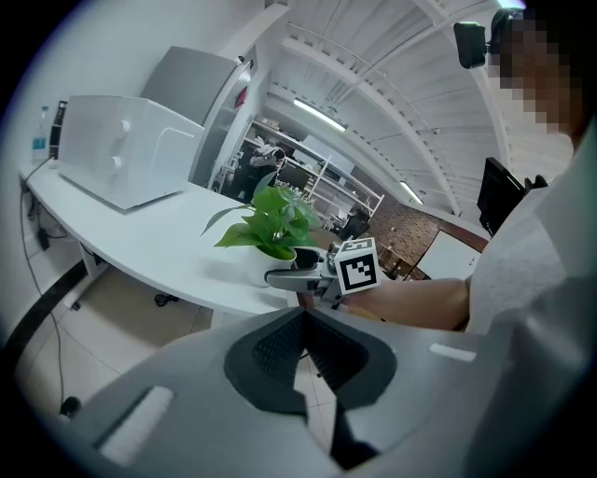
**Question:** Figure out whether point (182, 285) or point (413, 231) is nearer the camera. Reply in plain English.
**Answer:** Comparing point (413, 231) and point (182, 285), the smaller distance from the camera belongs to point (182, 285).

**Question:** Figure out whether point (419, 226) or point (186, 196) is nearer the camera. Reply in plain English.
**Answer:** Comparing point (186, 196) and point (419, 226), the smaller distance from the camera belongs to point (186, 196).

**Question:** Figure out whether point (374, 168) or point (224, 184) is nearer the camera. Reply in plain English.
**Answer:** Comparing point (224, 184) and point (374, 168), the smaller distance from the camera belongs to point (224, 184).

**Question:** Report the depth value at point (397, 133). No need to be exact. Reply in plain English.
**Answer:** From the lens, point (397, 133) is about 2.1 m away.

